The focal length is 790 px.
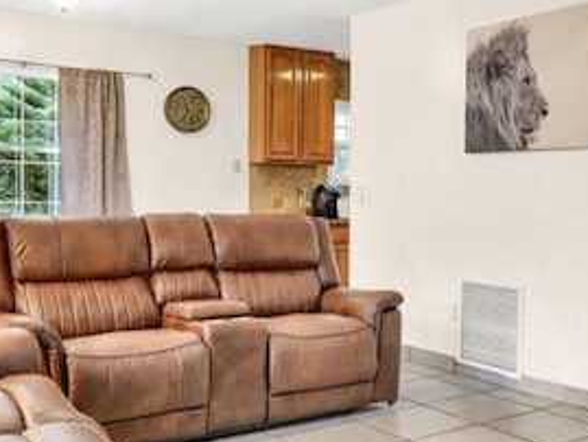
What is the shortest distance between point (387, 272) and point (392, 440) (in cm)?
195

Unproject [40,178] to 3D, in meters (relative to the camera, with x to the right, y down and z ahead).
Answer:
(-1.93, -0.33, 6.49)

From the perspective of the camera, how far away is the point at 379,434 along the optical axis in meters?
3.67

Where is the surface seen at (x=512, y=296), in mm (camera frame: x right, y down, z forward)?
(1240, 429, 4353)

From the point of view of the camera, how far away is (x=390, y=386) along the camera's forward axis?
161 inches

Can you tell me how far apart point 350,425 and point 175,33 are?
408cm

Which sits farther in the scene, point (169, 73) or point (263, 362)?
point (169, 73)

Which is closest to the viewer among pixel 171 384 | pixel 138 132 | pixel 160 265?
pixel 171 384

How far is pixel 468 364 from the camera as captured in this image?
4693 mm

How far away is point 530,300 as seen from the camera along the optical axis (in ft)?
13.9

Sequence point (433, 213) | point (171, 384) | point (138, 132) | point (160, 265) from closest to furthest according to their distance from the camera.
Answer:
point (171, 384)
point (160, 265)
point (433, 213)
point (138, 132)

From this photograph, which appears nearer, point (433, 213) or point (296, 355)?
point (296, 355)

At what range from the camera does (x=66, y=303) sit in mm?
3853

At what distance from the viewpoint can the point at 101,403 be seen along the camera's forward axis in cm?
339

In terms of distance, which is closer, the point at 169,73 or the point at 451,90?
the point at 451,90

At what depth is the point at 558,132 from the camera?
13.2ft

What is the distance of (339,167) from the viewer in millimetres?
7934

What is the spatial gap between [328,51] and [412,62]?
2.22 m

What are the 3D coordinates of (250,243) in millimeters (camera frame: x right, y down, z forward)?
(-224, 125, 4393)

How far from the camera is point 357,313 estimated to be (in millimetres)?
4126

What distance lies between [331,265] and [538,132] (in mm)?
1407

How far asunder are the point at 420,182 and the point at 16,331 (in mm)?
2738

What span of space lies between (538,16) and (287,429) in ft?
8.26
